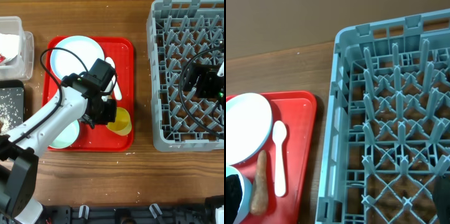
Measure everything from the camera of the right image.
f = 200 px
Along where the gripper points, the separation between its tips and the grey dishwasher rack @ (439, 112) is 26.8 cm.
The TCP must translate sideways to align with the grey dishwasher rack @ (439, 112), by 18.7 cm right.
